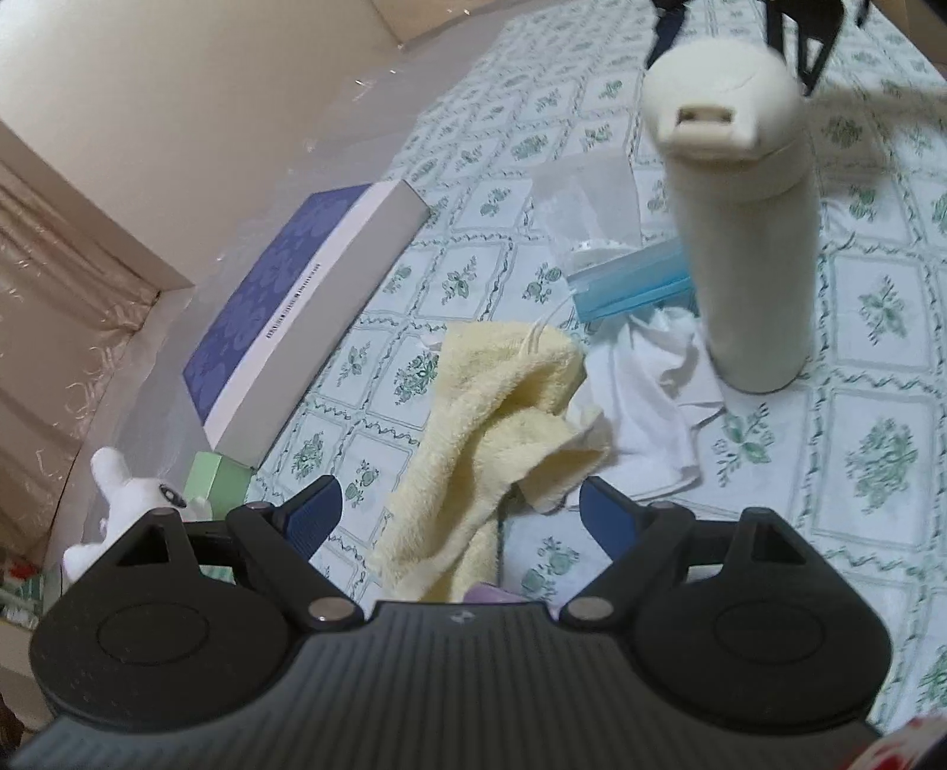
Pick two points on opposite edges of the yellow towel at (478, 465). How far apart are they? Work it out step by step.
Real size ≈ 8.5 cm
Edge pixels: (418, 445), (565, 494)
Size in pixels = √((565 - 418)² + (494 - 445)²) = 155 px
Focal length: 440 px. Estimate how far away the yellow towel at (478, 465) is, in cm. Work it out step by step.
Depth = focal length × real size / size in pixels = 440 × 8.5 / 155 = 24.1 cm
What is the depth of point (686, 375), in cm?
21.8
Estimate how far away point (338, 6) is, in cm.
112.9
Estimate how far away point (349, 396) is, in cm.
39.9
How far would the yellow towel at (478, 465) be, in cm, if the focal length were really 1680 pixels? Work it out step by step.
Depth = focal length × real size / size in pixels = 1680 × 8.5 / 155 = 92.1 cm
